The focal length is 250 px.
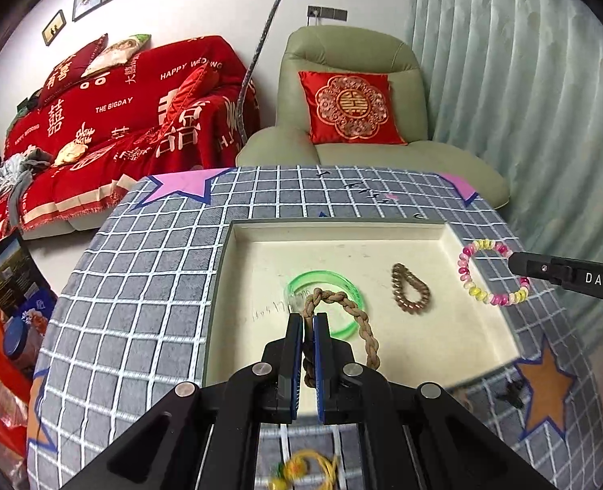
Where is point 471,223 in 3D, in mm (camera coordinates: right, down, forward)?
(308, -43, 375)

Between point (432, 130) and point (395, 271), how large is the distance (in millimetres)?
1274

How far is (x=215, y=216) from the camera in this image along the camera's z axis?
349 millimetres

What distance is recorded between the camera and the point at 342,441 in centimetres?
14.5

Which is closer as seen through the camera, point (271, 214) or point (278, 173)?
point (271, 214)

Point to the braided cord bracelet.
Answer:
(348, 309)

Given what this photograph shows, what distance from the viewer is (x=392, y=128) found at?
0.935 m

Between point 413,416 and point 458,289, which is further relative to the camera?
point 458,289

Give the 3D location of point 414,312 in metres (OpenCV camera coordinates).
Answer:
(0.117, 0.069, 0.233)

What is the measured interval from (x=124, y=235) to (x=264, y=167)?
29.3 centimetres

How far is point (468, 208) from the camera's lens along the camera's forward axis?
1.354 ft

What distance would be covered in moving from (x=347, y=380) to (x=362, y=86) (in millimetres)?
1130

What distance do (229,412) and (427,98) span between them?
1.543 m

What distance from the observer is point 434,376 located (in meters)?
0.181

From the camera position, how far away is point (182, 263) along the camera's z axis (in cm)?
27.9

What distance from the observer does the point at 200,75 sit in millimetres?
767

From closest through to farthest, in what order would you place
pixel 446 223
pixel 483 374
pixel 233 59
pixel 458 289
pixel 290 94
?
pixel 483 374 → pixel 458 289 → pixel 446 223 → pixel 290 94 → pixel 233 59

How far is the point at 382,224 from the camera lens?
30.3cm
